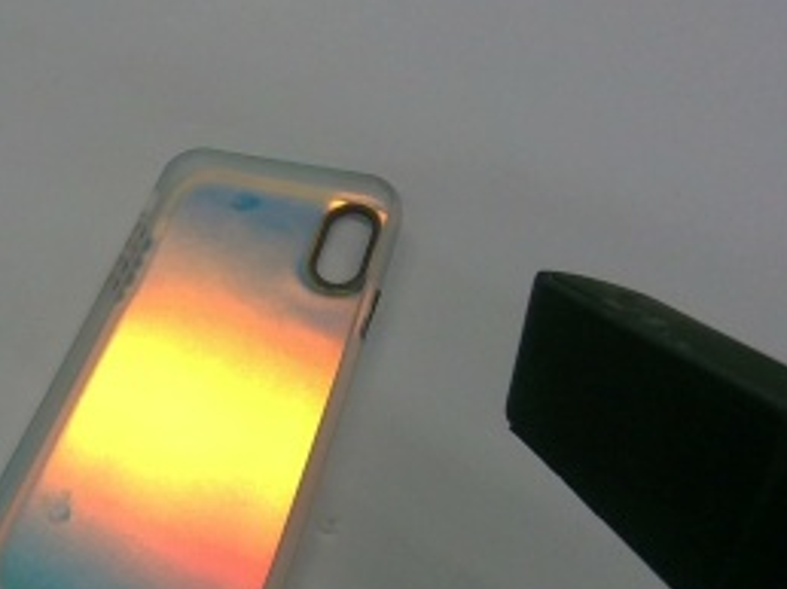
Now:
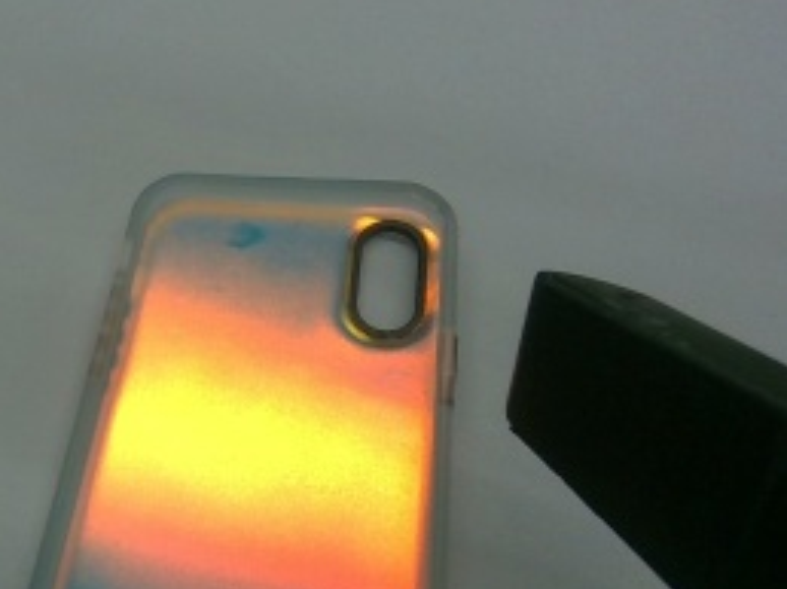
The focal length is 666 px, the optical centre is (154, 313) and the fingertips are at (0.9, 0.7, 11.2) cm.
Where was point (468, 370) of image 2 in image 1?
[386, 317]
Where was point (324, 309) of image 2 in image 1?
[292, 262]
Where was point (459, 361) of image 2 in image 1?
[377, 308]
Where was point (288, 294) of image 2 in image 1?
[268, 249]
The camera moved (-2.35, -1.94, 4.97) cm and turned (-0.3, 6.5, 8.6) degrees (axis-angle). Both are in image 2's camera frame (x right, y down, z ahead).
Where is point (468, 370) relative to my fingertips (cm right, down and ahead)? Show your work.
Same point in image 1: (386, 317)
Lens distortion: small
Without the rotation = (386, 317) rotated by (0.3, -6.5, -8.6) degrees = (302, 285)
Parallax in x = 302 - 468 = -166 px
Pixels from centre = 302 - 154 = 148 px
Depth = (focal length * move right - pixels from centre * move ahead) / parallax = (666 * (-2.35) - 148 * 4.97) / (-166) = (-1565.1 - 735.56) / (-166) = -2300.66 / (-166) = 13.9 cm
Right of the camera = (x - centre x) * depth / focal length = (468 - 154) * 13.9 / 666 = 6.6 cm
Down from the camera = (y - centre y) * depth / focal length = (370 - 313) * 13.9 / 666 = 1.2 cm
Offset = (right, down, depth) - fingertips = (6.6, 1.2, 13.9) - (0.9, 0.7, 11.2) = (5.7, 0.5, 2.7) cm
Is that point where the fingertips would close? no
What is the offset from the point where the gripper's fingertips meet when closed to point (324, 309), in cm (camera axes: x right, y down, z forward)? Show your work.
Same point in image 1: (292, 262)
Lens distortion: small
Without the rotation = (292, 262) rotated by (0.3, -6.5, -8.6) degrees = (206, 245)
Parallax in x = 206 - 324 = -118 px
Pixels from centre = 206 - 154 = 52 px
Depth = (focal length * move right - pixels from centre * move ahead) / parallax = (666 * (-2.35) - 52 * 4.97) / (-118) = (-1565.1 - 258.44) / (-118) = -1823.54 / (-118) = 15.5 cm
Right of the camera = (x - centre x) * depth / focal length = (324 - 154) * 15.5 / 666 = 4.0 cm
Down from the camera = (y - centre y) * depth / focal length = (309 - 313) * 15.5 / 666 = -0.1 cm
Offset = (right, down, depth) - fingertips = (4.0, -0.1, 15.5) - (0.9, 0.7, 11.2) = (3.1, -0.8, 4.3) cm
Is that point where the fingertips would close? no
